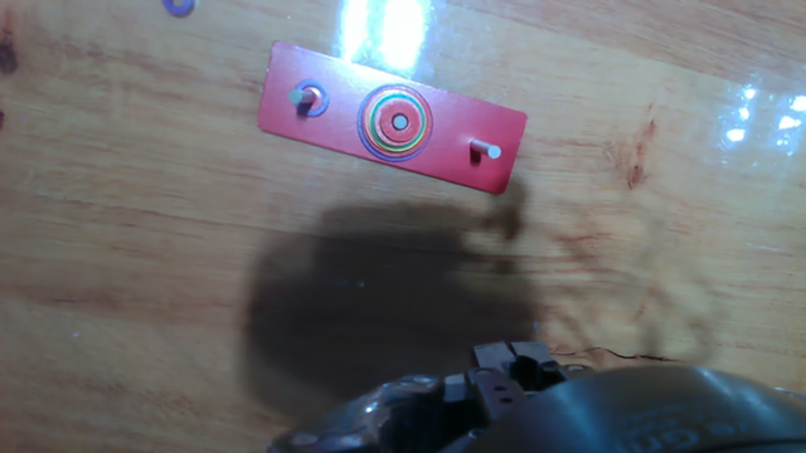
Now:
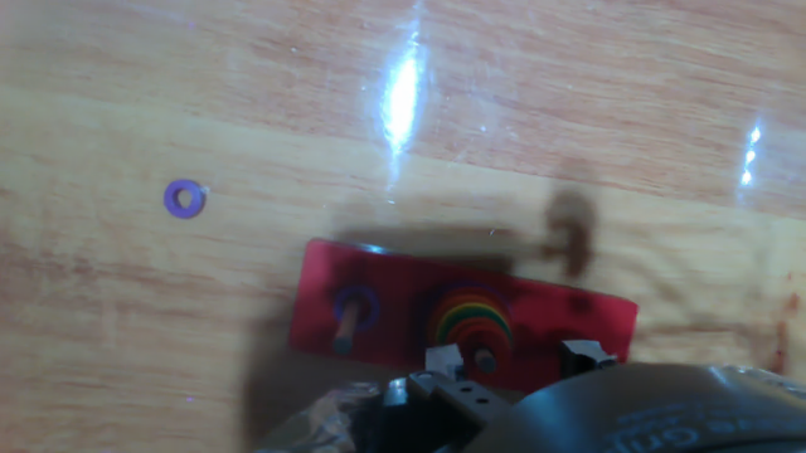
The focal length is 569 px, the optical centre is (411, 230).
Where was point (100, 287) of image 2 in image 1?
[109, 68]
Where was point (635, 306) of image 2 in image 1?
[525, 117]
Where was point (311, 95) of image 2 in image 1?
out of view
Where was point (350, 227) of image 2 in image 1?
[309, 36]
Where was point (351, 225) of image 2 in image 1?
[310, 35]
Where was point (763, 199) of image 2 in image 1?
[634, 42]
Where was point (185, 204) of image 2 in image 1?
[178, 5]
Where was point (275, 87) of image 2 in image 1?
out of view
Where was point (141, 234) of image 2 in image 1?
[142, 28]
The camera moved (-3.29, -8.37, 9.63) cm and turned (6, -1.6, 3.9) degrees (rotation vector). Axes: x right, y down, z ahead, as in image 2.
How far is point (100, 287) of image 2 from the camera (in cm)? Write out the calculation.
Same point in image 1: (109, 68)
Lens distortion: small
Without the rotation = (109, 68) rotated by (-6, 1.6, -3.9) degrees = (127, 152)
Parallax in y = 152 − 287 = -135 px
Pixels from centre = 152 − 230 = -78 px
Depth = (focal length × move down − pixels from centre × move ahead) ÷ parallax = (569 × (-8.37) − (-78) × 9.63) ÷ (-135) = (-4762.53 − (-751.14)) ÷ (-135) = -4011.39 ÷ (-135) = 29.7 cm
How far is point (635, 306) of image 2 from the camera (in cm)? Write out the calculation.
Same point in image 1: (525, 117)
Lens distortion: small
Without the rotation = (525, 117) rotated by (-6, 1.6, -3.9) degrees = (534, 169)
Parallax in y = 169 − 306 = -137 px
Pixels from centre = 169 − 230 = -61 px
Depth = (focal length × move down − pixels from centre × move ahead) ÷ parallax = (569 × (-8.37) − (-61) × 9.63) ÷ (-137) = (-4762.53 − (-587.43)) ÷ (-137) = -4175.1 ÷ (-137) = 30.5 cm
